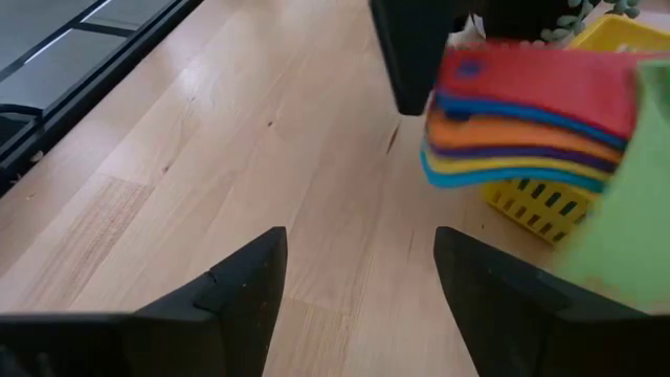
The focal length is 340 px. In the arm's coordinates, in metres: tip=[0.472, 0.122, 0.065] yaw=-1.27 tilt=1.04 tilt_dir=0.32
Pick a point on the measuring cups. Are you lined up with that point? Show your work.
Measuring cups: at (523, 126)
Spot straight below the gripper: (359, 317)
Offset right in the image ≈ 0.061 m
Offset up in the image ≈ 0.042 m
Image right, in the arm's axes = (cos(yaw), sin(yaw)) = (cos(-1.27), sin(-1.27)) = (0.296, -0.955)
Image up, in the arm's axes = (-sin(yaw), cos(yaw)) = (0.955, 0.296)
Move = offset right · image right + offset up · image up = 0.061 · (0.296, -0.955) + 0.042 · (0.955, 0.296) = (0.058, -0.046) m
Target = tip + move = (0.472, 0.122) + (0.058, -0.046) = (0.530, 0.076) m
Length of the move = √(0.058² + (-0.046)²) = 0.074 m
Lined up (within 0.02 m)? 0.074 ≥ 0.02, so no
